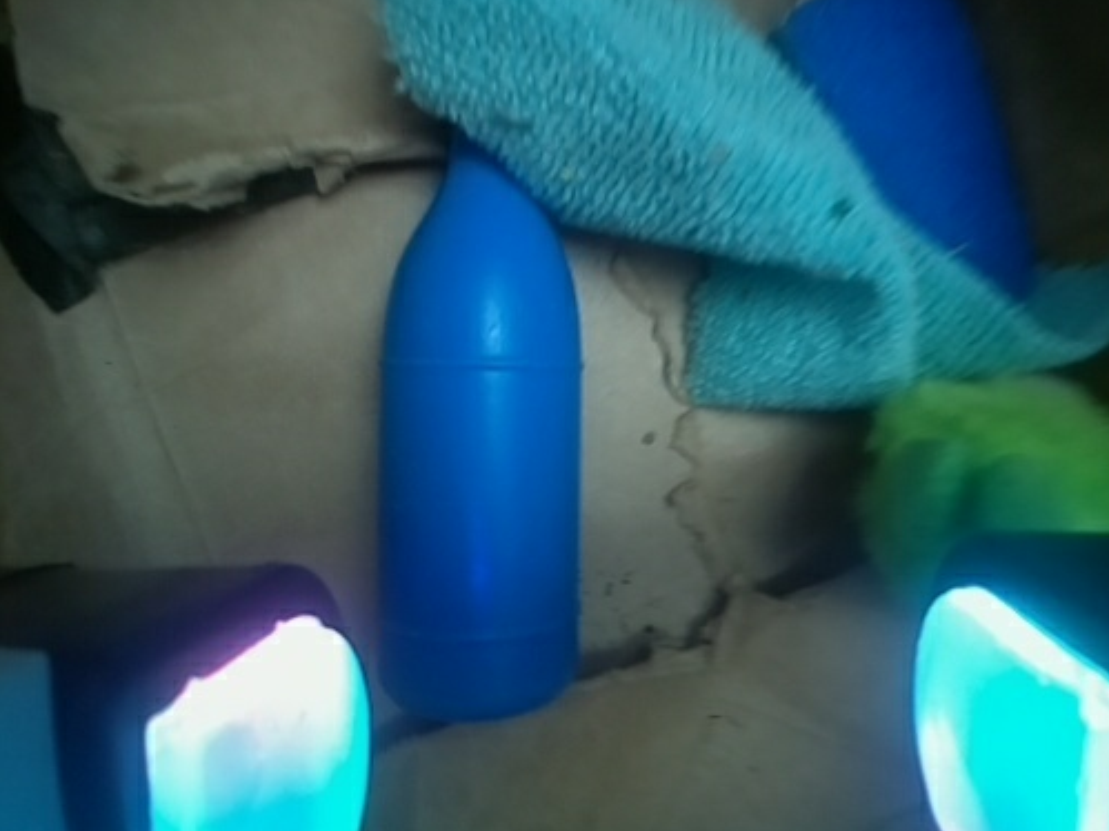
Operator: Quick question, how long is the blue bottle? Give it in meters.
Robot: 0.090
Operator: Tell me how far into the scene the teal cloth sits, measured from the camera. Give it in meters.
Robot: 0.102
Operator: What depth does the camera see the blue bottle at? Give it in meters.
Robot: 0.113
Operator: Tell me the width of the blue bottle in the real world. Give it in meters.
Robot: 0.032
